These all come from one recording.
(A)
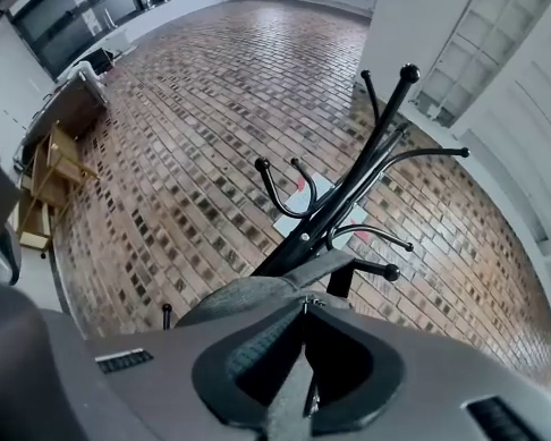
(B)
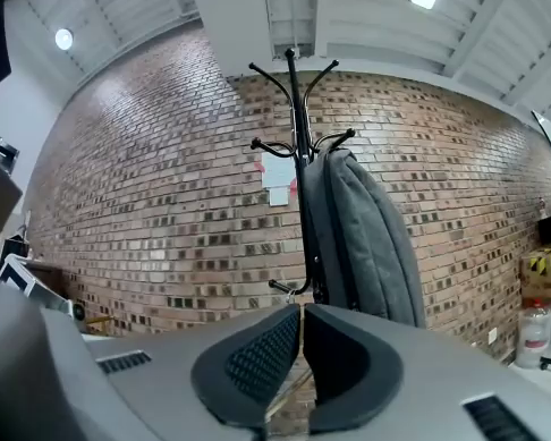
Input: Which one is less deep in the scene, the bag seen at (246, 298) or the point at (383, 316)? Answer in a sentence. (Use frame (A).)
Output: Of the point at (383, 316) and the bag seen at (246, 298), the one nearer the lens is the bag seen at (246, 298).
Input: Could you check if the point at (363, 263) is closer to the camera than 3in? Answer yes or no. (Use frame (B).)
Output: No
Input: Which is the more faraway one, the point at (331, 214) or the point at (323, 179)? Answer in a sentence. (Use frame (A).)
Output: Seen from the camera, of the point at (331, 214) and the point at (323, 179) the further one is the point at (323, 179).
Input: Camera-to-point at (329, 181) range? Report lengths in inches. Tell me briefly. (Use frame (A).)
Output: The point at (329, 181) sits 27in from the camera.
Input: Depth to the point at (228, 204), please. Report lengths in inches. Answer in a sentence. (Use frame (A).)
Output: The image puts the point at (228, 204) at a depth of 28in.
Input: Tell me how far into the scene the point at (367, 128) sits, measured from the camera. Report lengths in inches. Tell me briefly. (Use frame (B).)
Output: The point at (367, 128) is at a depth of 32in.
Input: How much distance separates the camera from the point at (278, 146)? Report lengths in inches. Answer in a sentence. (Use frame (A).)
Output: The estimated depth of the point at (278, 146) from the camera is 30in.
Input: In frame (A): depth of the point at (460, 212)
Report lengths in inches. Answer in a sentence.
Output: The point at (460, 212) has a depth from the camera of 22in.
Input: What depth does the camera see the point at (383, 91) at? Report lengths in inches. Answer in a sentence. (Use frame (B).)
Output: The range from the camera to the point at (383, 91) is 34in.
